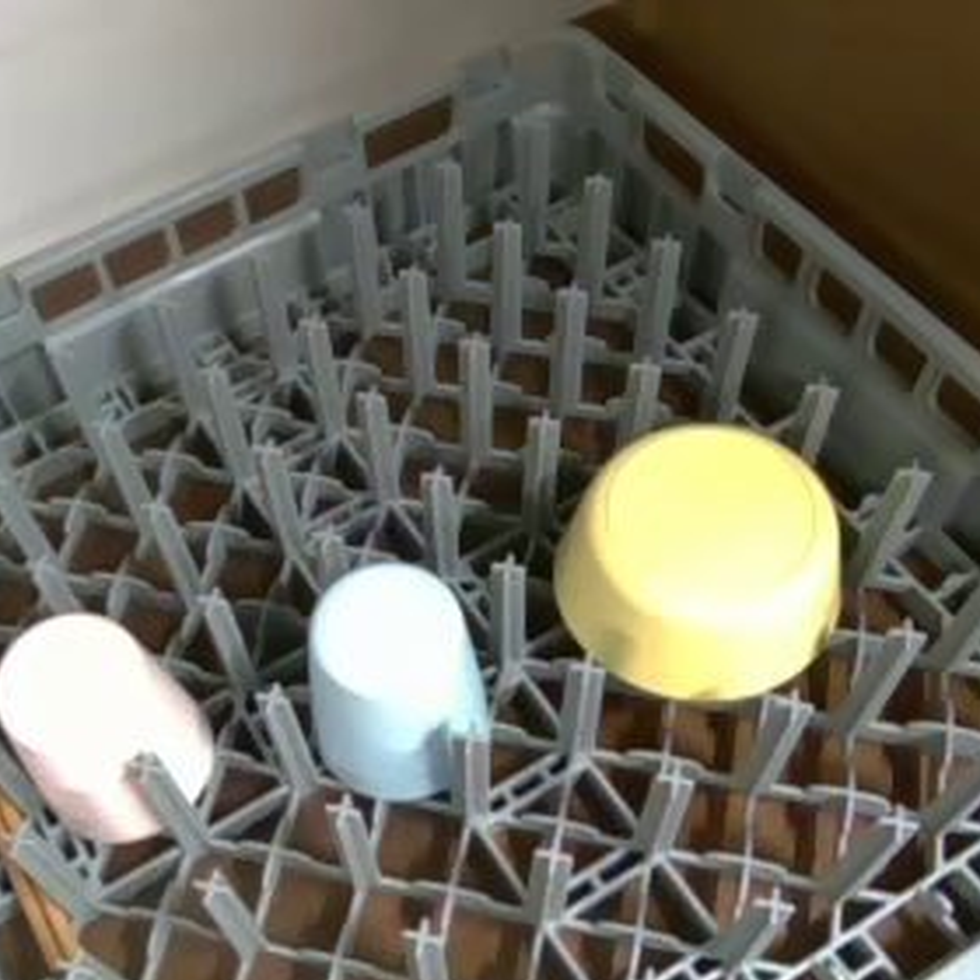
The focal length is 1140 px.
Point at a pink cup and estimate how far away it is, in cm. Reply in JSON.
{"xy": [89, 701], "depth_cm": 41.6}
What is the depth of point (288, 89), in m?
0.698
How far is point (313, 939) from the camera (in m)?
0.464
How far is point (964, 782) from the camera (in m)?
0.447
